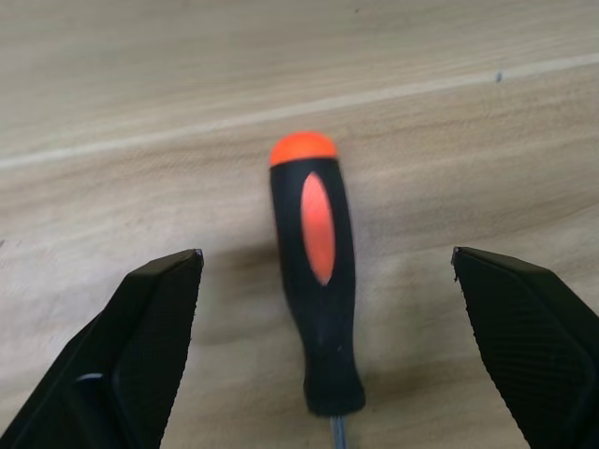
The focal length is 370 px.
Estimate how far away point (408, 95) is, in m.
0.146
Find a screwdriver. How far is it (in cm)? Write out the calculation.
Position in the image: (314, 238)
Endpoints: (285, 294), (355, 286)
Span in the image = sqrt((355 - 285)^2 + (294 - 286)^2) = 70 px
True span: about 2.3 cm
Distance from the camera = focal length * true span / span in the image = 370 * 2.3 / 70 = 12.2 cm
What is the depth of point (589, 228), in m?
0.138
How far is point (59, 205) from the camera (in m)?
0.140
